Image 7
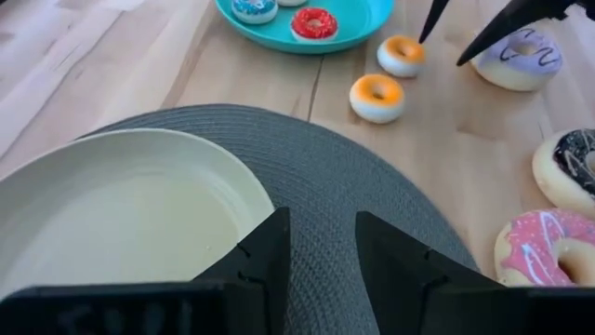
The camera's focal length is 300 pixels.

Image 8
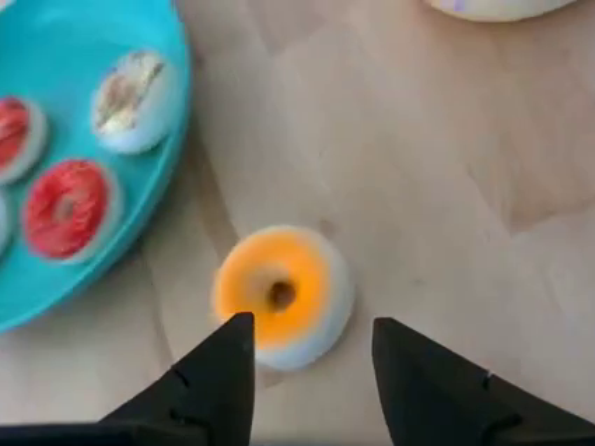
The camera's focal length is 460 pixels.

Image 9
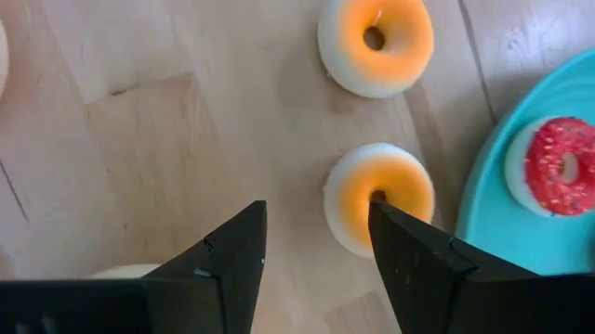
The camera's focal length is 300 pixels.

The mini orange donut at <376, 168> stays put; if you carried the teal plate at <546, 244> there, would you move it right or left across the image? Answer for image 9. Left
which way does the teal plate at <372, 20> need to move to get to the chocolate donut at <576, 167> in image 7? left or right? Right
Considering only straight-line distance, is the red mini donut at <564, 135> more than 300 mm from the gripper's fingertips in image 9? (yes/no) No
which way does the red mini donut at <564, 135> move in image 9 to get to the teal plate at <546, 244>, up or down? Down
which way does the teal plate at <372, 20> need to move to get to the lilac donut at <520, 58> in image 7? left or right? Right
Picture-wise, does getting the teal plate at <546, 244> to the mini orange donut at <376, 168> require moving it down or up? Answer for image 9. Up
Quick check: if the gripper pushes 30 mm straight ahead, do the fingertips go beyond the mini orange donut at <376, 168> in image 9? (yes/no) Yes
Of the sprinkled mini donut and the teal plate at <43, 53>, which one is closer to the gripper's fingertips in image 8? The sprinkled mini donut
